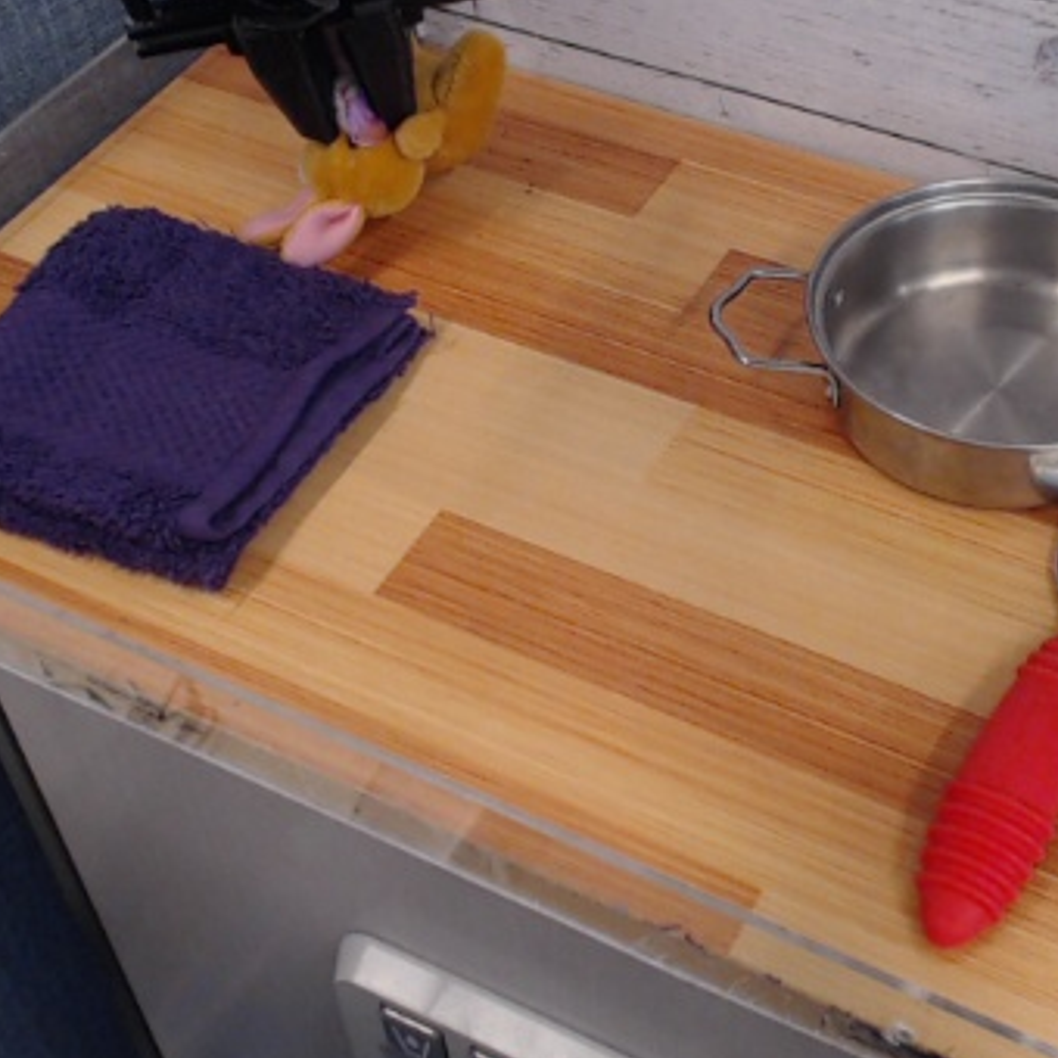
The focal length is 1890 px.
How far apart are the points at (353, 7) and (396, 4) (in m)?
0.01
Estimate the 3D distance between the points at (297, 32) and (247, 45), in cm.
1.3
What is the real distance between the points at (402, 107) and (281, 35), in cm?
4.3
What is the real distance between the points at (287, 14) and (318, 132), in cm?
4.0
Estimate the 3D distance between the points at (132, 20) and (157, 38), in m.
0.008
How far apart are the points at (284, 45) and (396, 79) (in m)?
0.03
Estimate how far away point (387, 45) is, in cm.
48.9
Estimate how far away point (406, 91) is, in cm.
50.6
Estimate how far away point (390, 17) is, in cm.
48.0
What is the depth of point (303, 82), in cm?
49.7
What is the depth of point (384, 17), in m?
0.48
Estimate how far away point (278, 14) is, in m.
0.48
